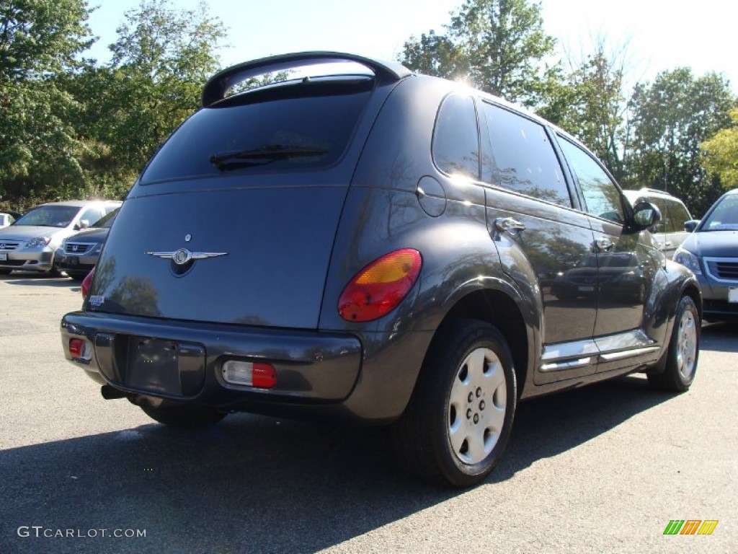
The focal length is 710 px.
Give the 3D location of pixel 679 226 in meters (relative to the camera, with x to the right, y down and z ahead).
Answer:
(5.32, -0.86, 12.23)

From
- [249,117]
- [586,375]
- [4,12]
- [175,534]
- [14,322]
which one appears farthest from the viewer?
[4,12]

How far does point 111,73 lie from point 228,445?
3028cm

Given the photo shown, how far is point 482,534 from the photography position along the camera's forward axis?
2701 mm

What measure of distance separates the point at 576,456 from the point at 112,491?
229 centimetres

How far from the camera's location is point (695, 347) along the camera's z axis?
18.2 ft

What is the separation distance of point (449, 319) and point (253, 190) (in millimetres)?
1003

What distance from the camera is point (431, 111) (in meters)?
3.24

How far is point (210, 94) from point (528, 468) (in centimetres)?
258

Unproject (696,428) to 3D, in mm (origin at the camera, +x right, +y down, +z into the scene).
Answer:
(1988, 921, 4332)

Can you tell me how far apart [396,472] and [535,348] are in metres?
0.91

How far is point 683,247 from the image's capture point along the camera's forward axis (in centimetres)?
899

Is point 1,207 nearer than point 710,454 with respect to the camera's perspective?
No

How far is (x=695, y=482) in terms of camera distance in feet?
11.0

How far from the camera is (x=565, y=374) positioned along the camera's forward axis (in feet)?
12.6

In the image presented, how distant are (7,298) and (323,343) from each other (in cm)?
958

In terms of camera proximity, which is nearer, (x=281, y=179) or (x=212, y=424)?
(x=281, y=179)

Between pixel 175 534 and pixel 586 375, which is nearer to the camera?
pixel 175 534

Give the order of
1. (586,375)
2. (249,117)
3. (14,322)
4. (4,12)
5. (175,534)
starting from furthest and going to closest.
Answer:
(4,12) > (14,322) > (586,375) > (249,117) > (175,534)

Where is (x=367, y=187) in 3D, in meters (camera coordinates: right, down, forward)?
(-0.01, -0.35, 2.84)

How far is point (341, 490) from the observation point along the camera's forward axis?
313 centimetres

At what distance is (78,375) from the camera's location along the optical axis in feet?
17.6

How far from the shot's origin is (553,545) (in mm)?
2617
